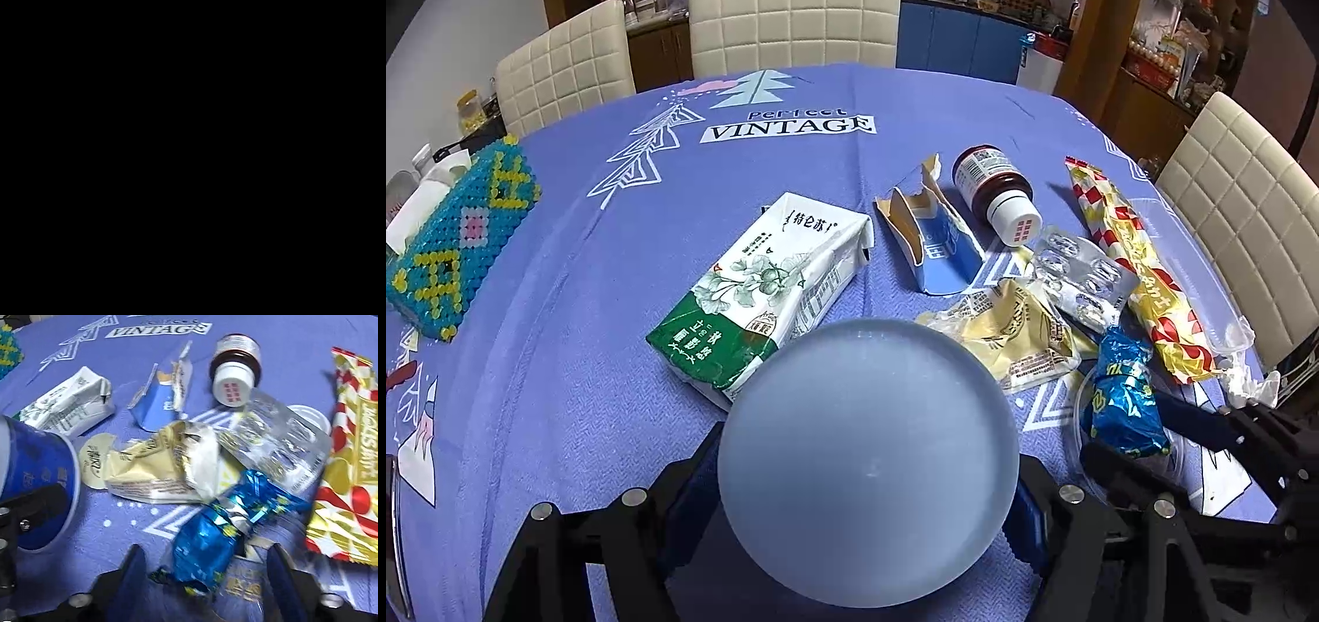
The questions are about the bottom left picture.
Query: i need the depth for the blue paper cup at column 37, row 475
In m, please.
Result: 0.120 meters
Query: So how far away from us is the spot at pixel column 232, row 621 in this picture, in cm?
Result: 11.6 centimeters
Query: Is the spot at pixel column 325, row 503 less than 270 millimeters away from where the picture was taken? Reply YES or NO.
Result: YES
